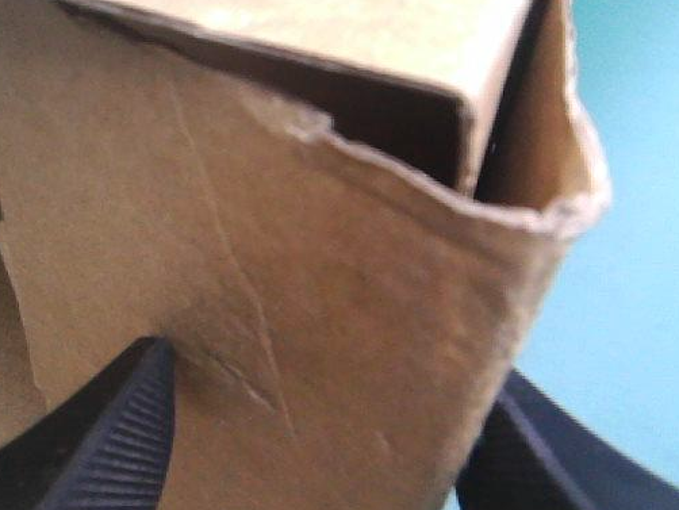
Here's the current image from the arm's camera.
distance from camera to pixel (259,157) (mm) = 86
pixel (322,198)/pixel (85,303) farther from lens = pixel (85,303)
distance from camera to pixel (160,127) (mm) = 92
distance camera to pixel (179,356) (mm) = 120
